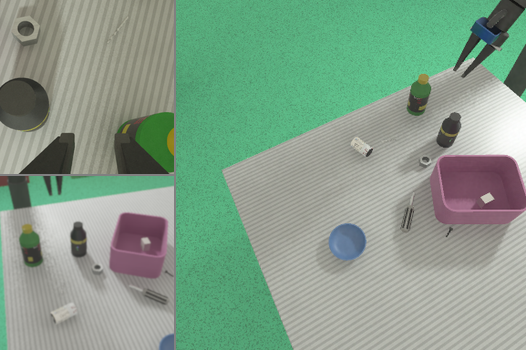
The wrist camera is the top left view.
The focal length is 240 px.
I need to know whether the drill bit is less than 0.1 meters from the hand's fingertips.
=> No
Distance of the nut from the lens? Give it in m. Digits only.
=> 0.319
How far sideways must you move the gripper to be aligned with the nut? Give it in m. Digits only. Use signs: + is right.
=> -0.094
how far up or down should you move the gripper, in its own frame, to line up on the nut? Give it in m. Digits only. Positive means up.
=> 0.054
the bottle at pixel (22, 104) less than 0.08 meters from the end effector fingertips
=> No
